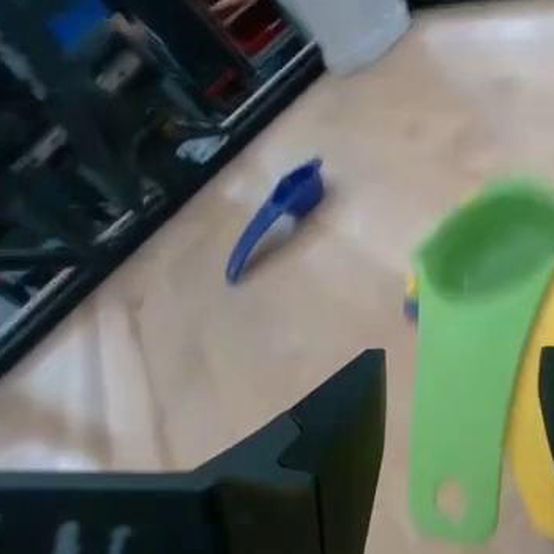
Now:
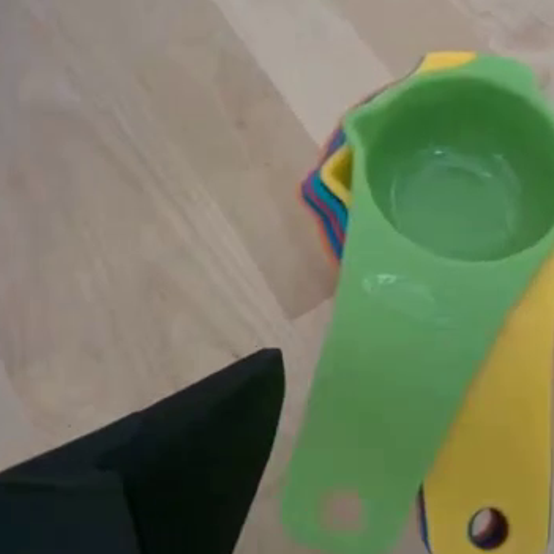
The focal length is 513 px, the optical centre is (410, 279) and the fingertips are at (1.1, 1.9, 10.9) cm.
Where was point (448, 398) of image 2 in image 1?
[498, 378]
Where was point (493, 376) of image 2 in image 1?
[534, 361]
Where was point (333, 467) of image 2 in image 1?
[435, 464]
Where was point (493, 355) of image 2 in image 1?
[531, 346]
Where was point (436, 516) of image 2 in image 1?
[531, 493]
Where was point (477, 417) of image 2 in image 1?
[530, 394]
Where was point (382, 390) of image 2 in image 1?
[452, 394]
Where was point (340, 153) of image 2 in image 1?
[413, 277]
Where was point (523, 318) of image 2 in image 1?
[548, 315]
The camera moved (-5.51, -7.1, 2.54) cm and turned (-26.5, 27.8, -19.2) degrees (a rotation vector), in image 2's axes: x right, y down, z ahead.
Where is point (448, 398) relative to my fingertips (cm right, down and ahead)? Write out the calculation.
Same point in image 1: (498, 378)
Lens distortion: small
With the camera's turn undone = (498, 378) rotated by (26.5, -27.8, 19.2) degrees = (244, 115)
Parallax in y = 115 - 398 = -283 px
Pixels from centre = 115 - 279 = -164 px
Depth = (focal length · move down - pixels from centre · move ahead) / parallax = (513 · (-7.1) - (-164) · 2.54) / (-283) = (-3642.3 - (-416.56)) / (-283) = -3225.74 / (-283) = 11.4 cm
Right of the camera = (x - centre x) · depth / focal length = (448 - 410) · 11.4 / 513 = 0.8 cm
Down from the camera = (y - centre y) · depth / focal length = (398 - 279) · 11.4 / 513 = 2.6 cm
From the fingertips = (right, down, depth) - fingertips = (0.8, 2.6, 11.4) - (1.1, 1.9, 10.9) = (-0.3, 0.7, 0.5) cm
Is that point where the fingertips would close? yes
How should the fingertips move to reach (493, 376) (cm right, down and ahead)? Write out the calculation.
Same point in image 1: (534, 361)
Lens distortion: small
With the camera's turn undone = (534, 361) rotated by (26.5, -27.8, 19.2) degrees = (287, 111)
Parallax in y = 111 - 376 = -265 px
Pixels from centre = 111 - 279 = -168 px
Depth = (focal length · move down - pixels from centre · move ahead) / parallax = (513 · (-7.1) - (-168) · 2.54) / (-265) = (-3642.3 - (-426.72)) / (-265) = -3215.58 / (-265) = 12.1 cm
Right of the camera = (x - centre x) · depth / focal length = (493 - 410) · 12.1 / 513 = 2.0 cm
Down from the camera = (y - centre y) · depth / focal length = (376 - 279) · 12.1 / 513 = 2.3 cm
From the fingertips = (right, down, depth) - fingertips = (2.0, 2.3, 12.1) - (1.1, 1.9, 10.9) = (0.9, 0.4, 1.2) cm
Is that point where the fingertips would close? maybe
